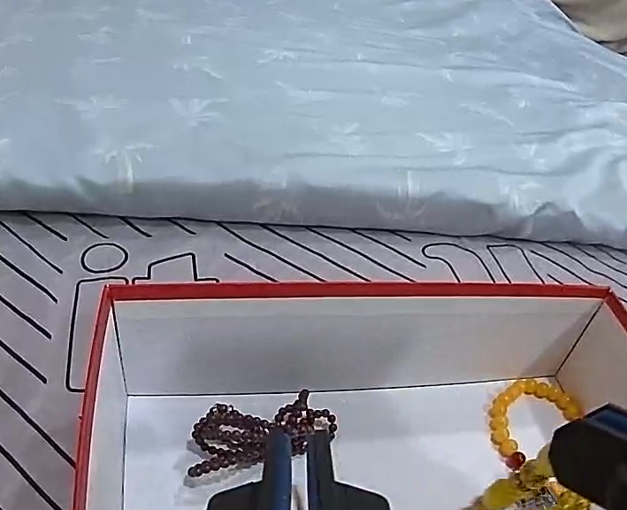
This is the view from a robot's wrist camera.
**Question:** Give me the depth of the surface at [30, 240]. [centimeters] Leave out the unit.
**Answer:** 29.2

**Question:** How far away does the surface at [256, 90] sit from the point where this was shot, in centimeters? Leave out the unit.
**Answer:** 41.7

**Question:** How far away from the viewer does the surface at [225, 440] sit, in centimeters? Leave out the unit.
**Answer:** 20.3

**Question:** Camera-to-surface at [623, 274] range, in centimeters? Leave out the unit.
**Answer:** 36.8

**Question:** What distance is the surface at [17, 324] from the camera at, in centimeters? Leave out the unit.
**Answer:** 24.2

**Question:** Let me know the depth of the surface at [200, 224]. [centimeters] Leave out the unit.
**Answer:** 32.9

